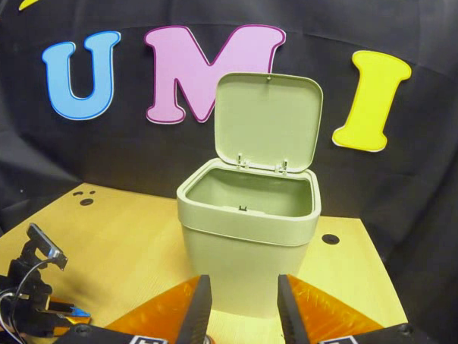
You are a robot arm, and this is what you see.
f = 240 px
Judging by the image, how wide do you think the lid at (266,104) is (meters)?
approx. 0.188 meters
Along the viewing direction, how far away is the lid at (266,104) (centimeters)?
approx. 40.6 centimeters
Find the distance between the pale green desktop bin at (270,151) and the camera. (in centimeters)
approx. 44.5 centimeters
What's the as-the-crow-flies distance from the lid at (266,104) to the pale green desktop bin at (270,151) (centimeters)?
approx. 9.8 centimeters
